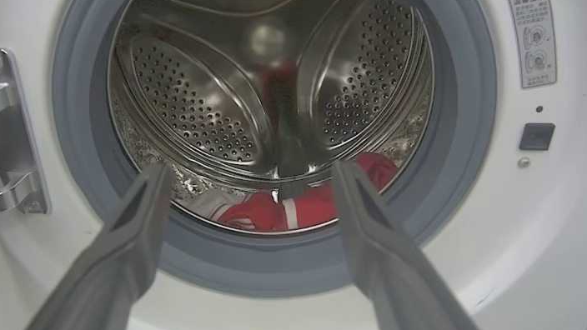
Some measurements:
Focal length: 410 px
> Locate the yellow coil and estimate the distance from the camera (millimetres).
not in frame
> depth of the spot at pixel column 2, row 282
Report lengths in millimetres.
351
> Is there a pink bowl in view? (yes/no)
no
